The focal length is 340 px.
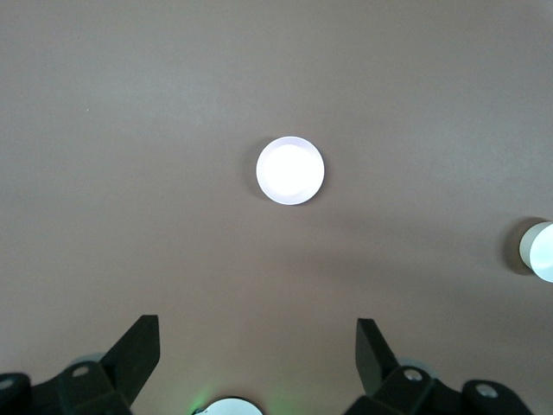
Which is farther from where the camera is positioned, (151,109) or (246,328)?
(246,328)

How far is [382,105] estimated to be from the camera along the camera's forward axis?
617mm

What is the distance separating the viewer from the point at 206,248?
2.167 ft

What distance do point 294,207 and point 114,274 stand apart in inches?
15.16

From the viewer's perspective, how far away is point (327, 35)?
598mm

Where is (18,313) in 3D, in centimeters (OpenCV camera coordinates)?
(-53.5, 21.0, 68.2)

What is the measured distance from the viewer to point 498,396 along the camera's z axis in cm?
9.3

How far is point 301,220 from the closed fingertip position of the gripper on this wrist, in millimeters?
493

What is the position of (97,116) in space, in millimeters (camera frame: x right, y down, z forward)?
(-340, -177, 620)

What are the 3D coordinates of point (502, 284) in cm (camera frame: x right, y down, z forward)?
(44.9, 14.6, 66.7)

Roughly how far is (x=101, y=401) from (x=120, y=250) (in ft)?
2.09

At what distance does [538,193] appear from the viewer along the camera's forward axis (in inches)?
25.18

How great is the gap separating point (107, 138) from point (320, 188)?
16.25 inches

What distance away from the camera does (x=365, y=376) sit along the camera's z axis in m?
0.13

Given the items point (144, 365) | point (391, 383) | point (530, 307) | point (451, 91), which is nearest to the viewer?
point (391, 383)

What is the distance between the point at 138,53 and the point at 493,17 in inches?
25.19

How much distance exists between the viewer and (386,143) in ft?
2.06

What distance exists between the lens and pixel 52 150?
0.63 metres

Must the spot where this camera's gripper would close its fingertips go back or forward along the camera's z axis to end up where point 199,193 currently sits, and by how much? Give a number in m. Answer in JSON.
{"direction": "forward", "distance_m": 0.479}

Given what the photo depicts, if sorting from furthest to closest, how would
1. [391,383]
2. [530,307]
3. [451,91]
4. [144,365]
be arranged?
1. [530,307]
2. [451,91]
3. [144,365]
4. [391,383]

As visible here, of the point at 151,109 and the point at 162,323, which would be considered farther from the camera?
the point at 162,323

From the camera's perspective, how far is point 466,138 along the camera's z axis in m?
0.62

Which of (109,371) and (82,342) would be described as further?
(82,342)

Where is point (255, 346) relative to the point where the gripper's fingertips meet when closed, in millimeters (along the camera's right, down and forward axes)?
(-39, 217, 528)

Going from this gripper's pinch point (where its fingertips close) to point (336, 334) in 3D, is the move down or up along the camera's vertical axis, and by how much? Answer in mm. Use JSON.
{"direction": "down", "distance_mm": 190}

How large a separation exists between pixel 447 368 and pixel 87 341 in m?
0.75

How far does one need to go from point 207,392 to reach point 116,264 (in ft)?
1.09
